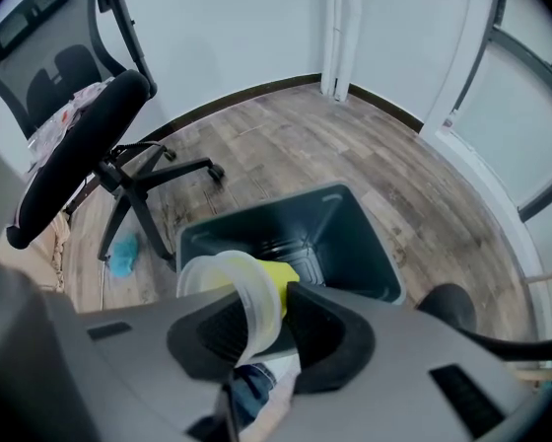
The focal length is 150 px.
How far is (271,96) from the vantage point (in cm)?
92.5

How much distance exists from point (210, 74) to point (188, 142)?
496 millimetres

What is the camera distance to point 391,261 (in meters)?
0.149

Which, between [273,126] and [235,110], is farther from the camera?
[235,110]

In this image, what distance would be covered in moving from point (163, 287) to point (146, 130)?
1018 mm

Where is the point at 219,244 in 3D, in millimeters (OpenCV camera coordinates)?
(-98, 41, 246)

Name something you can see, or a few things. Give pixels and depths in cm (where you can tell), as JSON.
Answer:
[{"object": "dark trash bin", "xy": [343, 238], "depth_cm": 24.7}, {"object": "blue scrap", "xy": [124, 253]}, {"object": "black office chair", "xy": [78, 139]}, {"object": "yellow paper cup", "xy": [243, 293]}]

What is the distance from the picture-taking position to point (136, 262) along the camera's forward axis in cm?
45.7

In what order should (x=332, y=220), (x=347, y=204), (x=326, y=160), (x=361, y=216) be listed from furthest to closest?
(x=326, y=160)
(x=332, y=220)
(x=347, y=204)
(x=361, y=216)

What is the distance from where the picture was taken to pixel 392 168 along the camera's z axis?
0.559 m

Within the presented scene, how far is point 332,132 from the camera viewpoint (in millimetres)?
677

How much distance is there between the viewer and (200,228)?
19.8 cm

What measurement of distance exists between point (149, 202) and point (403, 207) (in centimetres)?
110.7

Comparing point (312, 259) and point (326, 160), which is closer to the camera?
point (312, 259)

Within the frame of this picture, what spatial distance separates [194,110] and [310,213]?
3.636 feet

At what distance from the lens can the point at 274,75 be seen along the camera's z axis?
845 millimetres

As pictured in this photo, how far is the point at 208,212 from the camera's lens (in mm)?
526

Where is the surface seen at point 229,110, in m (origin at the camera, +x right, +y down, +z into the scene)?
(-0.335, -0.787, 0.866)
